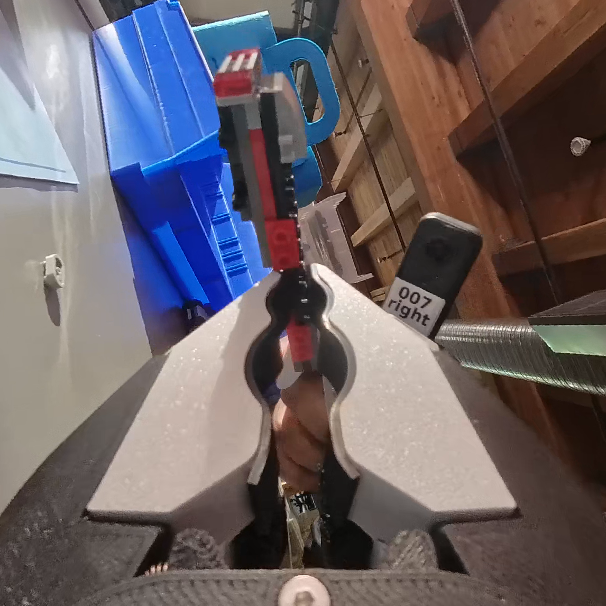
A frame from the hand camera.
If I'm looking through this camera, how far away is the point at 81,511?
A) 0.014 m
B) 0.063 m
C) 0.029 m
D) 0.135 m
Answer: B
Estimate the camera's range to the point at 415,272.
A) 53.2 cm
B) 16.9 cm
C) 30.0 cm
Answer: C
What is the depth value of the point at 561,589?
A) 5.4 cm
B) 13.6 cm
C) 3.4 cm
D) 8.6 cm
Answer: A
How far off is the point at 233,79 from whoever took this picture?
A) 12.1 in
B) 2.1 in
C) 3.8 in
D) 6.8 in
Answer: C
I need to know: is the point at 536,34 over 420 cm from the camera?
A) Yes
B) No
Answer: B
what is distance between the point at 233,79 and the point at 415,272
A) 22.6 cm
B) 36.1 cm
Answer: A
